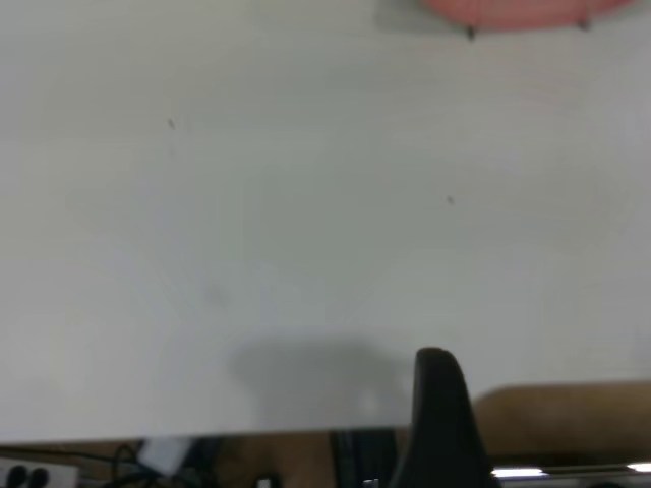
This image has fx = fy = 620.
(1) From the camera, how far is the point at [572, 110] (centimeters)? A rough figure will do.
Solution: About 47 centimeters.
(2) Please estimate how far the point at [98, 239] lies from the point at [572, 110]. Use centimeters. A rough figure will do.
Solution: Approximately 36 centimeters.
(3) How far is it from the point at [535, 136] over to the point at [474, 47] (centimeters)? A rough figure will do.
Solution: Best guess: 8 centimeters.
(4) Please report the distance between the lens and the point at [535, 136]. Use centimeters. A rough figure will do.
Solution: About 46 centimeters from the camera.
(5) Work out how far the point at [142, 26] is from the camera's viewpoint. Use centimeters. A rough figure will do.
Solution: Approximately 48 centimeters.
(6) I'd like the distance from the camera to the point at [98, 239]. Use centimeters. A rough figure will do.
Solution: I'd estimate 46 centimeters.
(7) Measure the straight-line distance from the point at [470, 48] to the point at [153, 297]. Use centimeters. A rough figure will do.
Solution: I'd say 30 centimeters.
